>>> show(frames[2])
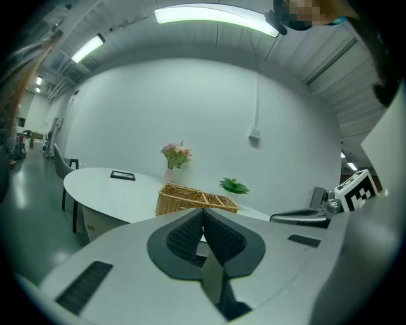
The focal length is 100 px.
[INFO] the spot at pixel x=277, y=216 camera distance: 0.141 metres.
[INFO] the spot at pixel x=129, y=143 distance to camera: 0.800 metres.
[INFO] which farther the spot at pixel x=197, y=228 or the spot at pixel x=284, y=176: The spot at pixel x=284, y=176.
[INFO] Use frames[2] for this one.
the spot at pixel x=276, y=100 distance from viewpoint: 0.819 metres.
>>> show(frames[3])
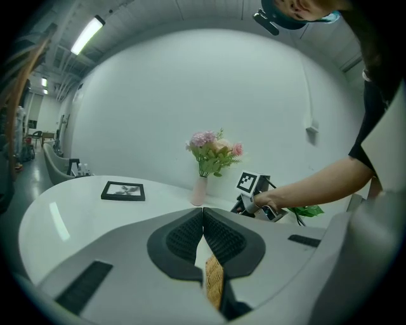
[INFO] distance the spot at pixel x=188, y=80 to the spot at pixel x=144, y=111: 0.359 metres.
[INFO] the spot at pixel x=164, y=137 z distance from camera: 0.539 metres.
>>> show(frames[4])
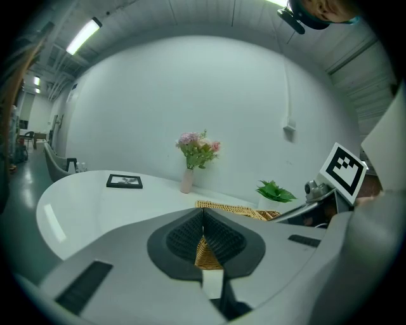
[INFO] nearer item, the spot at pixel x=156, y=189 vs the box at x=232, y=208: The box at x=232, y=208.
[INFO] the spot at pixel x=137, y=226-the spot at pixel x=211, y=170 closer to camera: The spot at pixel x=137, y=226.
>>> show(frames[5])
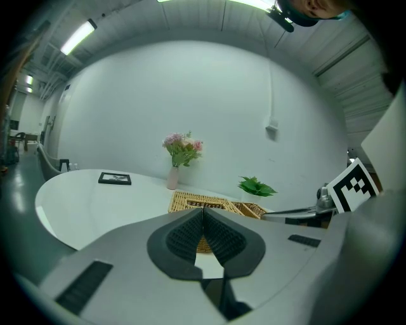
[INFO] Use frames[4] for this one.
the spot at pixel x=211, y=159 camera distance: 0.521 metres.
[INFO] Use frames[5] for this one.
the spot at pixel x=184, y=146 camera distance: 0.483 metres.
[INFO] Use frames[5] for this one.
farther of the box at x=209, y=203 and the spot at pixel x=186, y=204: The box at x=209, y=203.
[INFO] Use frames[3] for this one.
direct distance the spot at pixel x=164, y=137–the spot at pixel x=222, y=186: 0.435 metres.
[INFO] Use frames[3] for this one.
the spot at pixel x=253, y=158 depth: 0.481 metres.
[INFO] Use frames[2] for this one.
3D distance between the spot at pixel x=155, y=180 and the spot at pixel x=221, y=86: 1.074 metres.
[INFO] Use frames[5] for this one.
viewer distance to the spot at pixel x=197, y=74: 0.624 metres.
